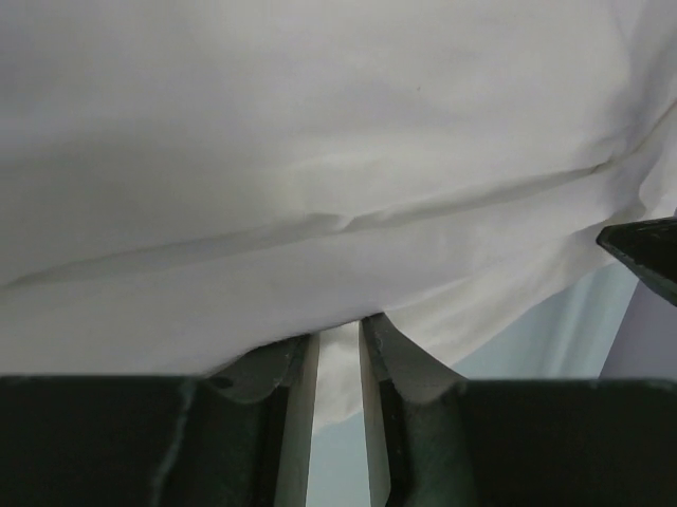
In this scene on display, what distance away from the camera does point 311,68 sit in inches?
4.41

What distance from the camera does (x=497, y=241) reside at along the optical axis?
20.3cm

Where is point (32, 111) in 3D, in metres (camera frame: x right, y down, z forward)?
(-0.061, -0.028, 0.079)

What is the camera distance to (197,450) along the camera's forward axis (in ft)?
0.128

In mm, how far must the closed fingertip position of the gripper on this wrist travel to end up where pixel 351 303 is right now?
6

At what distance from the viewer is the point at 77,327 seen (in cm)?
10.2

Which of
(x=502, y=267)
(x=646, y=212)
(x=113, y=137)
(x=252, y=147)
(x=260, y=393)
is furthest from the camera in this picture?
(x=646, y=212)

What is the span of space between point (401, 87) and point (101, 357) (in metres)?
0.120

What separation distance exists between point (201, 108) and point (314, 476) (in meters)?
0.161

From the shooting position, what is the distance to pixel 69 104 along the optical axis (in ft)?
0.271

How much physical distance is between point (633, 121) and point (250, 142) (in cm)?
29.4

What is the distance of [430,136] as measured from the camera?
0.152 metres

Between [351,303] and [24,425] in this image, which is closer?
[24,425]

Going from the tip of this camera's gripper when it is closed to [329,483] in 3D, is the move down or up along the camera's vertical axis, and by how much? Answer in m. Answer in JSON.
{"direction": "down", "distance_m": 0.092}

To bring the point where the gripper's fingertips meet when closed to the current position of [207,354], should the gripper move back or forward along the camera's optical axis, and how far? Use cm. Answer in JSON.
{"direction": "back", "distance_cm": 2.8}

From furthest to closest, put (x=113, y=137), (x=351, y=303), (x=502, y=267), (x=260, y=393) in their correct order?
(x=502, y=267), (x=351, y=303), (x=113, y=137), (x=260, y=393)

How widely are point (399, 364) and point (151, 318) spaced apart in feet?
0.234

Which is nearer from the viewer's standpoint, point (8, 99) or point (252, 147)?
point (8, 99)

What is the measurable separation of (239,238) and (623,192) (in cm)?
29.8

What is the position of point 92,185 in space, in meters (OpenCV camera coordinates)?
(-0.056, -0.015, 0.092)

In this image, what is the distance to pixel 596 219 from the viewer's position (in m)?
0.271

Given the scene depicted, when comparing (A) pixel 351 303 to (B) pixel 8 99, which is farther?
(A) pixel 351 303

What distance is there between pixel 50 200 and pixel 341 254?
0.278ft

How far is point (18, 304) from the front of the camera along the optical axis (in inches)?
3.71

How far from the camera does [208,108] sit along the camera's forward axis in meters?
0.100

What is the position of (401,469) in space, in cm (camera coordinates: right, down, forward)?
(0.9, 3.3, 6.1)

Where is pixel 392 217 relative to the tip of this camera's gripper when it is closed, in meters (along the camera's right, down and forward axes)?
(0.022, -0.031, 0.007)
